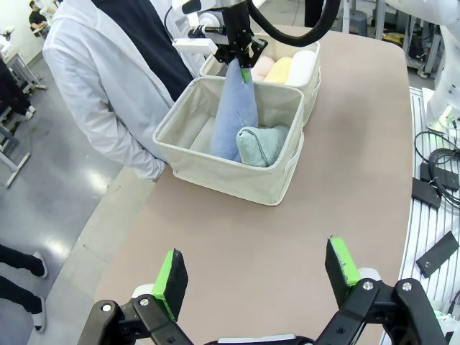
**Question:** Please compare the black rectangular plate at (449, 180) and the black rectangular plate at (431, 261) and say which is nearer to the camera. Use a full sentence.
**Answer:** Checking the black rectangular plate at (449, 180) against the black rectangular plate at (431, 261), the one with less depth is the black rectangular plate at (431, 261).

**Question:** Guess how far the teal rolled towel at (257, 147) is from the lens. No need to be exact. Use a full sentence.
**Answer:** The camera is separated from the teal rolled towel at (257, 147) by 46 cm.

